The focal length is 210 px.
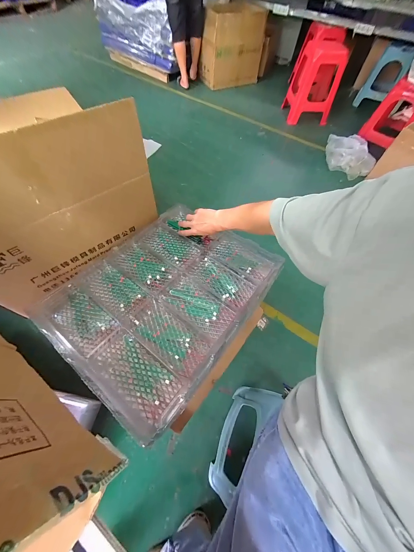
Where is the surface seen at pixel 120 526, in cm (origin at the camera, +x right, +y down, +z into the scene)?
(-26.6, 77.4, 65.9)

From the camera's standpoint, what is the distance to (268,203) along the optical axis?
1.326ft

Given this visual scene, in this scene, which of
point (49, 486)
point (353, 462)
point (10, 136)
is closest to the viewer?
point (49, 486)

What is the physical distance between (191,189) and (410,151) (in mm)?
1490

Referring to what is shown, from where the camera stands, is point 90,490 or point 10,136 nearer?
point 90,490

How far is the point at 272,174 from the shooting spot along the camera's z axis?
1.67 metres

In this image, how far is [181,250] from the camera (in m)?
0.67

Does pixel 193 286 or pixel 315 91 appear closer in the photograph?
pixel 193 286

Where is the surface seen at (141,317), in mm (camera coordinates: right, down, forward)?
(-167, 106, 542)

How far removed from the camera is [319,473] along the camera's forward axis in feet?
1.02

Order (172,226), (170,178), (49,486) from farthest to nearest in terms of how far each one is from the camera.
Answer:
(170,178) → (172,226) → (49,486)

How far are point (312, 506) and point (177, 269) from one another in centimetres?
53.1

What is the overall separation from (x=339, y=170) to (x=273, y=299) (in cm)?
130.5

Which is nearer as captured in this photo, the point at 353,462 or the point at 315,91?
the point at 353,462

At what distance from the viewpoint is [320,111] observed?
6.668ft

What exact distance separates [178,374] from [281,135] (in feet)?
7.46

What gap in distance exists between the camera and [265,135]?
193.1cm

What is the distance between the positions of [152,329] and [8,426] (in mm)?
392

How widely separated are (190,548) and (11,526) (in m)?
0.71

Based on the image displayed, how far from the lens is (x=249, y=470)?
37.2cm

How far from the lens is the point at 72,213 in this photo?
0.57m

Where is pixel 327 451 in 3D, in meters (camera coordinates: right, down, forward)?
(0.182, 0.265, 0.322)

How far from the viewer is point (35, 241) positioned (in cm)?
55.2
